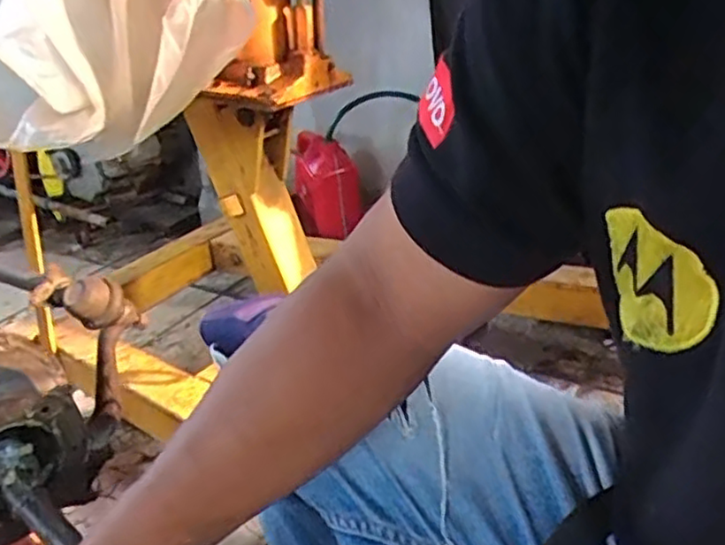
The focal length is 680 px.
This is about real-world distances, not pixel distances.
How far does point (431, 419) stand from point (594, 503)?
11.0cm

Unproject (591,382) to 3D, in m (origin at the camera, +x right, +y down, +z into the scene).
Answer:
(0.375, 0.181, 1.116)

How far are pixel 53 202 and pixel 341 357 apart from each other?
168.7 cm

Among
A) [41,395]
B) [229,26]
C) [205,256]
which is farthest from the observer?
[205,256]

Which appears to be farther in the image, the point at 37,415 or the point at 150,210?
the point at 150,210

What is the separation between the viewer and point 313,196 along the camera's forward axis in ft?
5.141

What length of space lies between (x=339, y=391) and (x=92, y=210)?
153.9 centimetres

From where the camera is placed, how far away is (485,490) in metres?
0.424

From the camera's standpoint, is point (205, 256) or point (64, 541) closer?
point (64, 541)

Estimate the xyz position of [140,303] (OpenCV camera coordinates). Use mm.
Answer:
(-412, 57, 1260)

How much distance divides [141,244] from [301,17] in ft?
3.883

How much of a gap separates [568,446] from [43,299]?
0.495 m

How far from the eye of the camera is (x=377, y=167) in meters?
1.630

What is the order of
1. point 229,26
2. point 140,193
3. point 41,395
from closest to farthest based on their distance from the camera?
point 41,395 → point 229,26 → point 140,193

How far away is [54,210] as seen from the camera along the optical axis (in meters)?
1.816

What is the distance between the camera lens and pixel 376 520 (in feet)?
1.432

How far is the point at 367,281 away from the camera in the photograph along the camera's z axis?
13.71 inches

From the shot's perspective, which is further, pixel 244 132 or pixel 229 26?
pixel 244 132

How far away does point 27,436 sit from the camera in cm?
60.8

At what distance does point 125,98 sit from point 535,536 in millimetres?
602

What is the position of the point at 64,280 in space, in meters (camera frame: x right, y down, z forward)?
(-0.286, 0.008, 0.654)

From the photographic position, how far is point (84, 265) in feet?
5.737

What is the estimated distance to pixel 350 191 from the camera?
1594 mm
